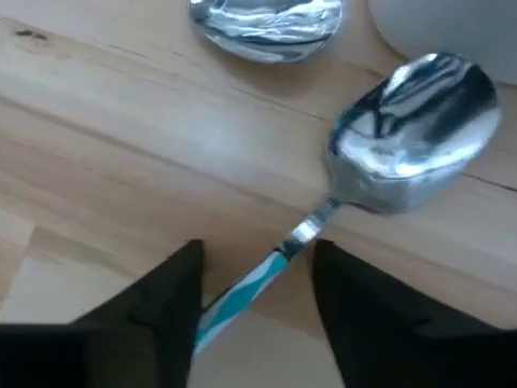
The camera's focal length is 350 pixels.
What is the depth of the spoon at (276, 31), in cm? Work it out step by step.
Real span ≈ 4.0 cm
Opposite edges: (201, 31), (336, 31)
Span in pixels = 336 - 201 = 135 px
Distance from the camera = focal length · real span / span in pixels = 350 · 4.0 / 135 = 10.4 cm
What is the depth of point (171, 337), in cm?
6.8
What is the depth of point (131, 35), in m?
0.113
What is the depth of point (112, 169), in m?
0.111
